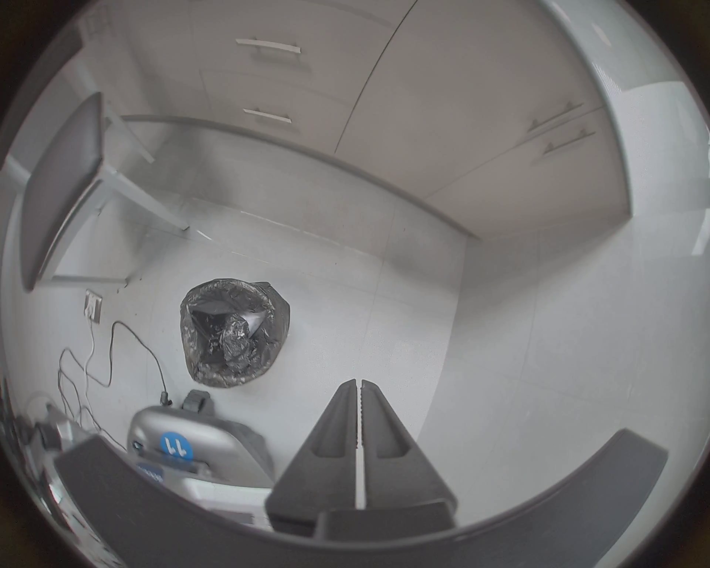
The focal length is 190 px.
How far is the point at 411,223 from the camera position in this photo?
32.37 inches

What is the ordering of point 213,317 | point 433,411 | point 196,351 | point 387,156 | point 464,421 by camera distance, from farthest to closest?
point 433,411, point 464,421, point 387,156, point 213,317, point 196,351

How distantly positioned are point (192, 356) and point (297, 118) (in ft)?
2.227

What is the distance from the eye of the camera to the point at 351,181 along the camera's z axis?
0.729 metres

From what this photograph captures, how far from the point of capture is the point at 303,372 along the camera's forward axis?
25.62 inches

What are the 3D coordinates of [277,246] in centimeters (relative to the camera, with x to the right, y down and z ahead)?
(-26.7, -13.2, 63.5)

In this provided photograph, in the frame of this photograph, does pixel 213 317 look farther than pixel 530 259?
No

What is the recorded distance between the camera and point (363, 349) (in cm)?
73.0

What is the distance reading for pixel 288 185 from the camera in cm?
64.7

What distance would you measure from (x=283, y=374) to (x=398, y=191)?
873 millimetres

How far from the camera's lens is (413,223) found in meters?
0.825

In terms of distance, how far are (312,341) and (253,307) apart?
0.305 m

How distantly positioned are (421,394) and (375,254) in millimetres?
696

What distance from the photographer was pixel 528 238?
611 mm

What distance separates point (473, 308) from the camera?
80.9cm

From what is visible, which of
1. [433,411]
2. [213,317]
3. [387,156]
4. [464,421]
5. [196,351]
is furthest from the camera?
[433,411]

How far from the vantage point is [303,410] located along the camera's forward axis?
642mm

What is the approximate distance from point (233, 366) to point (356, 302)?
47.0cm

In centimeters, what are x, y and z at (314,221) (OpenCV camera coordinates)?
(-14.7, -23.3, 67.9)

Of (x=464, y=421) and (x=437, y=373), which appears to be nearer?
(x=464, y=421)

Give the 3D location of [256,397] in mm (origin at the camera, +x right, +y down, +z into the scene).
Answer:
(-355, 410, 590)

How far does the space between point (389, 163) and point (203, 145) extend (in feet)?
2.406
